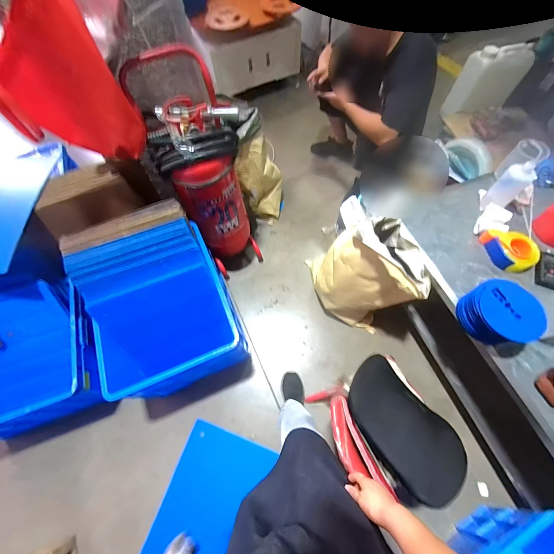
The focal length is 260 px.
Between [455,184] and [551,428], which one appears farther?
[455,184]

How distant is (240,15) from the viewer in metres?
1.610

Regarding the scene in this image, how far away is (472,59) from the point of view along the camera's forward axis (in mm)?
1597

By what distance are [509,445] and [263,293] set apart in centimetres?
144.0

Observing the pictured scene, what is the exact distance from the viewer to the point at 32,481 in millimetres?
1212

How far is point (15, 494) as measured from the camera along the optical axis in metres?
1.190

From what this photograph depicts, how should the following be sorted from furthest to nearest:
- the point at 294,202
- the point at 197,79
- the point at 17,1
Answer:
the point at 294,202 → the point at 197,79 → the point at 17,1

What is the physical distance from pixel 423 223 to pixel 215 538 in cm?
150.8

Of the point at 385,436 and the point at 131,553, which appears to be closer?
the point at 385,436

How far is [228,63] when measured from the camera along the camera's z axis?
1.756 meters

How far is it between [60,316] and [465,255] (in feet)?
5.350

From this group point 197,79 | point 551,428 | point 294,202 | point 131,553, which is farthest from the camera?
point 294,202

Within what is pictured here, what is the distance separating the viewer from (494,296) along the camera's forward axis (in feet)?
2.526

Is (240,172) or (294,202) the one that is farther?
(294,202)

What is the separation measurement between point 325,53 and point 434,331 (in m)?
1.699

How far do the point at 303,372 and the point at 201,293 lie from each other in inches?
24.17

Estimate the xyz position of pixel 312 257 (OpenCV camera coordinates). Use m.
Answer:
(0.206, -0.112, 1.488)

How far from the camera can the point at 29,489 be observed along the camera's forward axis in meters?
1.208

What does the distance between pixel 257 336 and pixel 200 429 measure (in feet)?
1.576

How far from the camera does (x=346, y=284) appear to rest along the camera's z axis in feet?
3.590

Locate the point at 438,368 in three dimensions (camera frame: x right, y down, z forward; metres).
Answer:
(0.735, 0.418, 1.178)

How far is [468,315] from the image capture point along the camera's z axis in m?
0.808

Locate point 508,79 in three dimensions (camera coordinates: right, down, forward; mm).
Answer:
(1441, -1226, 1609)
